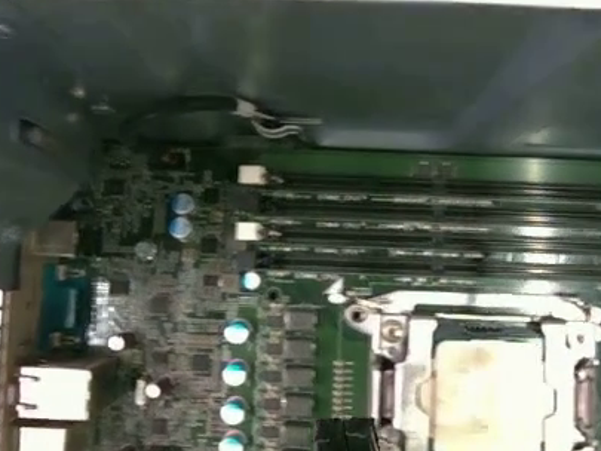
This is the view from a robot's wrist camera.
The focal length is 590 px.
1. I wonder if the spot at <21, 416> is further away from the camera than the spot at <355, 301>. Write 1 for yes and 0 for no.
0
2. Is the spot at <564, 371> more distant from the camera than 10 in? Write 1 for yes and 0 for no.
0
3. What depth would a depth sensor at the camera report for the spot at <408, 426>? Answer in inches.
The camera is 8.5 in from the spot at <408, 426>.
4. What depth would a depth sensor at the camera report for the spot at <178, 276>? Answer in inches.
Roughly 8.9 in from the viewpoint.
5. please estimate depth for the spot at <54, 428>
Answer in inches.
It's 7.7 in away.
